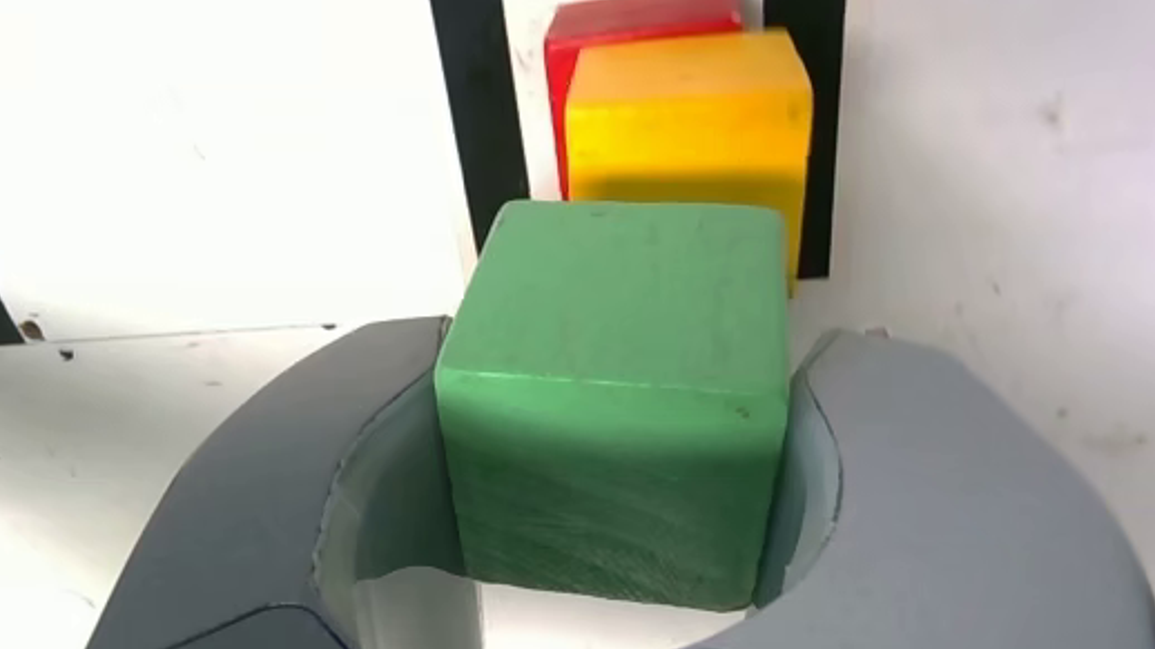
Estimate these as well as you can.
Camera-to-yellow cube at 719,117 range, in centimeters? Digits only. 13.9
